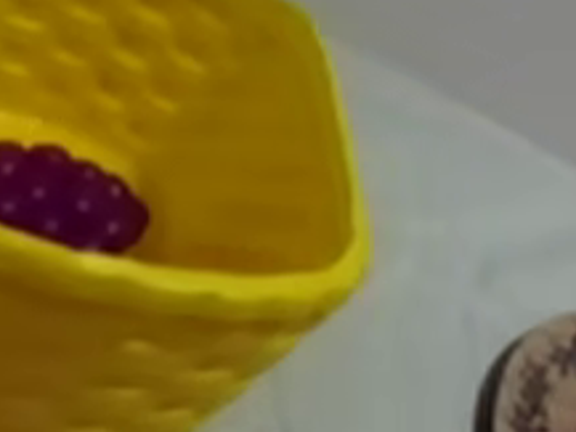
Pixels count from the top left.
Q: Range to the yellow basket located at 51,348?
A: Roughly 27.8 cm.
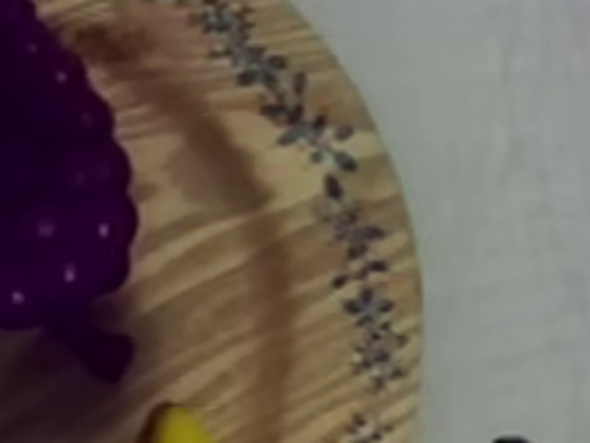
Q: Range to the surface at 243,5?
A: Roughly 31.8 cm.
